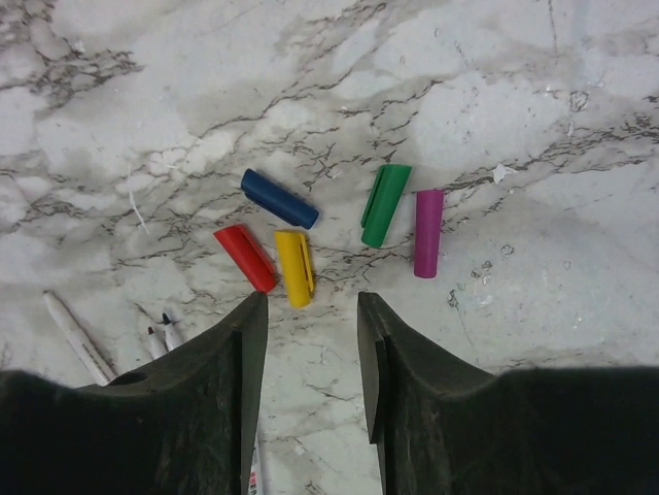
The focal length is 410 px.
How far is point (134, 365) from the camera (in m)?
0.252
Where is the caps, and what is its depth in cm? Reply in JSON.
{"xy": [297, 267], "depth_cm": 20.8}
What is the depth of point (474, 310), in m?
0.206
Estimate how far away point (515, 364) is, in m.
0.208
